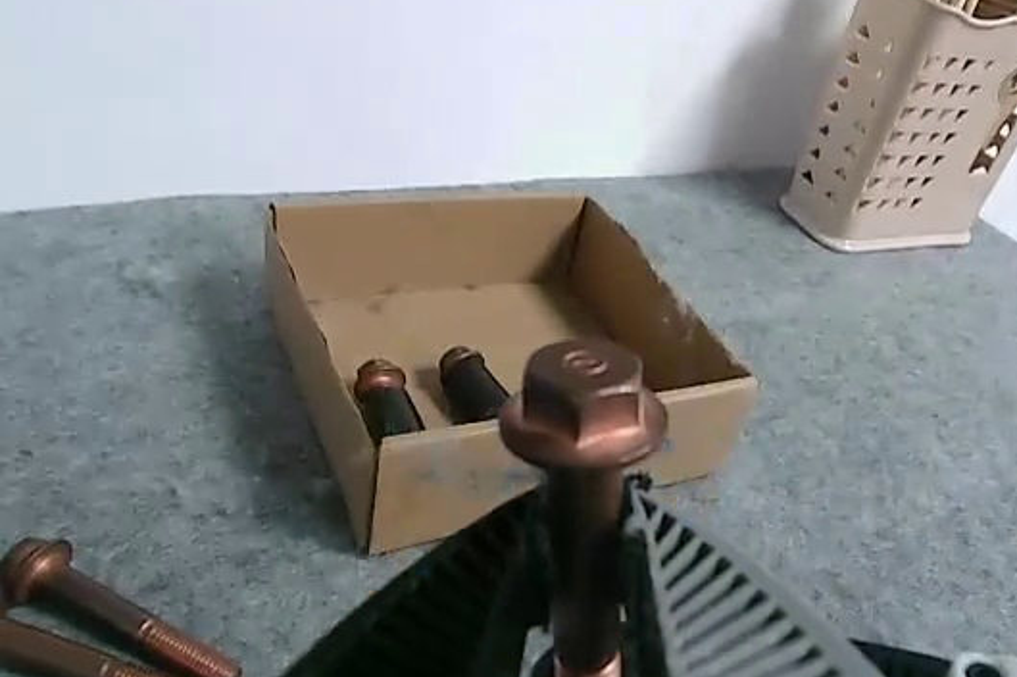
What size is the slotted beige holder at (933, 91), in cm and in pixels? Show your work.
Physical size ≈ 15.9 cm
Opposite edges: (880, 248), (968, 18)
Size in the image = √((968 - 880)² + (248 - 18)²) = 246 px
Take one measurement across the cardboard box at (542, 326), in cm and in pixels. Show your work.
Physical size ≈ 16.3 cm
Opposite edges: (300, 385), (676, 295)
Size in the image = √((676 - 300)² + (385 - 295)²) = 387 px
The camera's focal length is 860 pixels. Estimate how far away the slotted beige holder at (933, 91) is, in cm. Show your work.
Distance from the camera = focal length × physical size / size in the image = 860 × 15.9 / 246 = 55.6 cm
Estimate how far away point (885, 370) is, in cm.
48.9
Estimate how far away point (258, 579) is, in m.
0.281
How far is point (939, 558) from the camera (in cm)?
37.1
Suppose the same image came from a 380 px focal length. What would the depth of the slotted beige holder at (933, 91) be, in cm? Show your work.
Distance from the camera = focal length × physical size / size in the image = 380 × 15.9 / 246 = 24.6 cm
